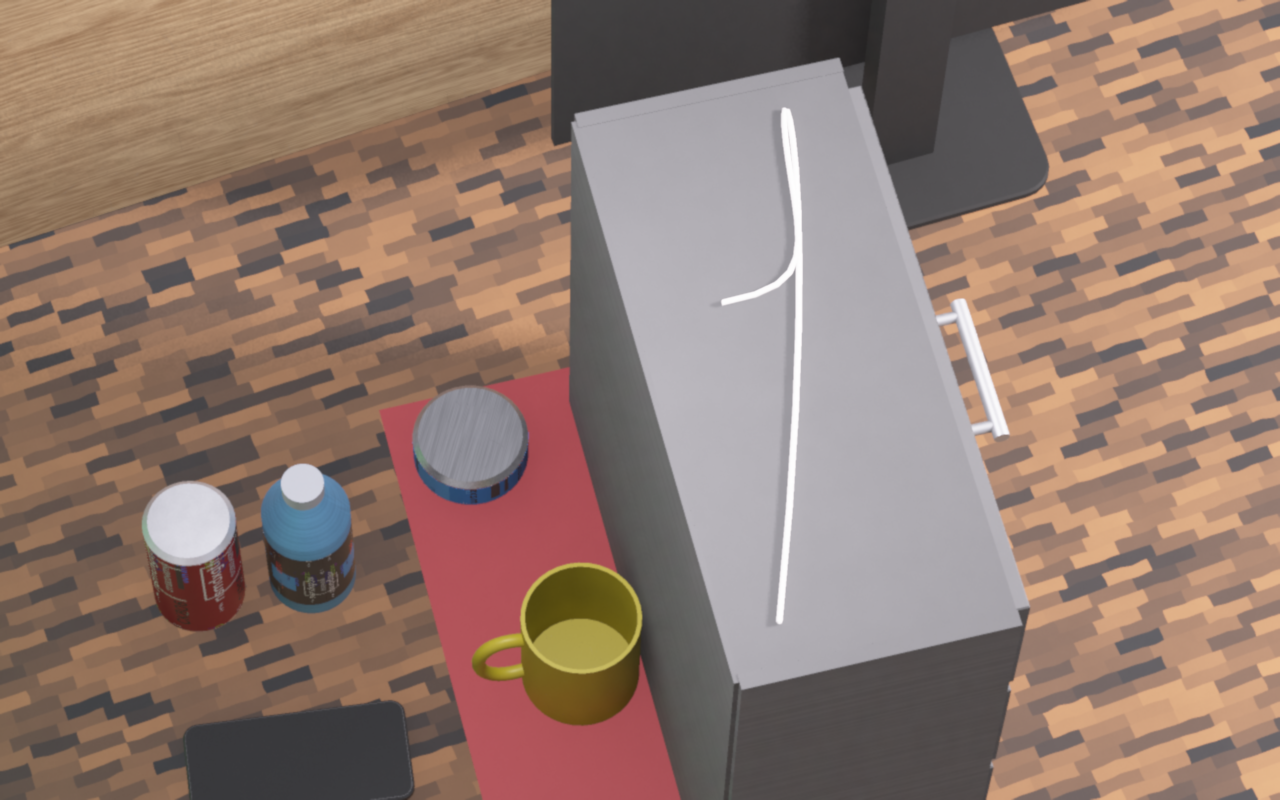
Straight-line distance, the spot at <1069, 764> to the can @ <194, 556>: 0.64 m.
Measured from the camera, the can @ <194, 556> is 3.16 m away.
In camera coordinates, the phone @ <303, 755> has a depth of 3.22 m.
